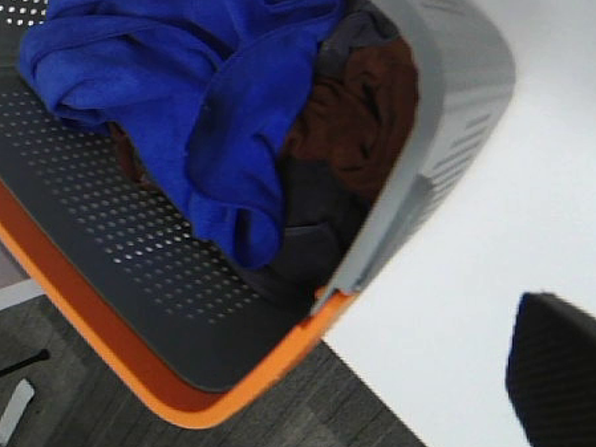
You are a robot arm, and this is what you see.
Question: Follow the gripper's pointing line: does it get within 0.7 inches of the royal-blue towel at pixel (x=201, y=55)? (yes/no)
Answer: no

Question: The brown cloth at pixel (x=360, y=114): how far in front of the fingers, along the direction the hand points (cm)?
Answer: 31.2 centimetres

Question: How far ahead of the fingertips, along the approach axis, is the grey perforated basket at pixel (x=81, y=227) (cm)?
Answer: 31.3 centimetres

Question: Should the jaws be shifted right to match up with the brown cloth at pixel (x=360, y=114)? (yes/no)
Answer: yes

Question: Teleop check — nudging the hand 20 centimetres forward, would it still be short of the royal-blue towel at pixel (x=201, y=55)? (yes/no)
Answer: yes

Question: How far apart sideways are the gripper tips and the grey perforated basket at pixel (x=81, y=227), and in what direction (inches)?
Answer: left 4.5 inches

